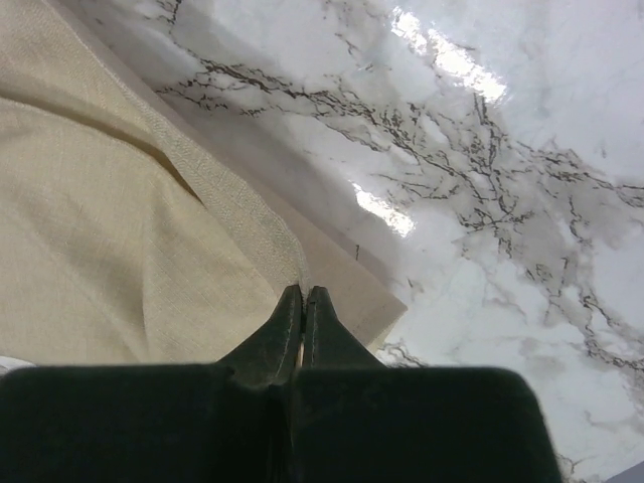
(1) Where along the depth axis is the point at column 235, row 62, counting from the camera? Roughly is fine. Answer in a sentence.
Solution: Its depth is about 18 centimetres.
(2) I want to know how far the point at column 513, row 193 is from the camera. Roughly is fine. Tell me briefly.
Solution: Somewhere near 20 centimetres.
(3) The point at column 601, row 455 is it farther from camera than the point at column 379, row 213?
Solution: yes
(4) How much distance separates the camera from the point at column 588, row 131? Roughly is fine. Tell me briefly.
Solution: Approximately 19 centimetres.
(5) Quick one: depth of the point at column 93, row 155? Roughly is fine. Tell me briefly.
Solution: Looks like 21 centimetres.
